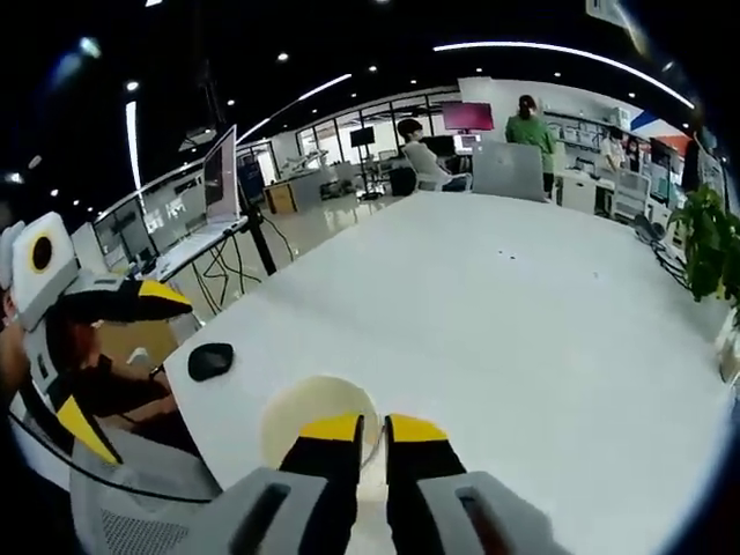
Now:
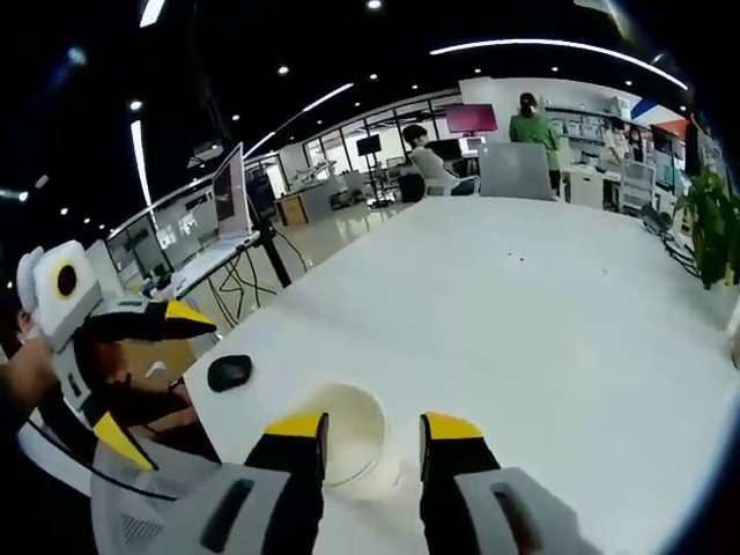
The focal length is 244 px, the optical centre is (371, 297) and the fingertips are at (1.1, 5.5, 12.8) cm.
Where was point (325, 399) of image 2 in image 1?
[317, 393]
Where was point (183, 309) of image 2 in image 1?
[159, 288]
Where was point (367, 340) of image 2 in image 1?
[354, 331]
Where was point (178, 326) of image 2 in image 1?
[150, 305]
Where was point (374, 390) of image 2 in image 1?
[362, 384]
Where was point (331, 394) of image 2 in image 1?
[319, 387]
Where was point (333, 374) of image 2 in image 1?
[321, 365]
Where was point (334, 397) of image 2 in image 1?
[323, 390]
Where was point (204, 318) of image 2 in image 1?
[179, 298]
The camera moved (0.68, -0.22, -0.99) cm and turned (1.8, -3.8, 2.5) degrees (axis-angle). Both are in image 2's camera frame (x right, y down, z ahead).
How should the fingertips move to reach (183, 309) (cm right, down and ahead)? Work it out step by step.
Same point in image 1: (159, 288)
Lens distortion: too large to triangulate
Depth ≈ 15.6 cm
Right of the camera ≈ -15.4 cm
Down from the camera ≈ 1.0 cm
From the fingertips = (right, down, depth) - fingertips = (-15.4, 1.0, 15.6) - (1.1, 5.5, 12.8) = (-16.5, -4.5, 2.8) cm
Between the fingers? no
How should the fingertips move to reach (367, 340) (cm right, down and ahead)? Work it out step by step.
Same point in image 1: (354, 331)
Lens distortion: small
Without the rotation = (354, 331) rotated by (-1.8, 3.8, -2.5) degrees = (372, 339)
Shift in x = 372 - 367 = 5 px, too small to triangulate
Depth ≈ 36.3 cm
Right of the camera = (x - centre x) · depth / focal length = (367 - 371) · 36.3 / 244 = -0.6 cm
Down from the camera = (y - centre y) · depth / focal length = (340 - 297) · 36.3 / 244 = 6.4 cm
From the fingertips = (right, down, depth) - fingertips = (-0.6, 6.4, 36.3) - (1.1, 5.5, 12.8) = (-1.7, 0.9, 23.5) cm
Between the fingers? no
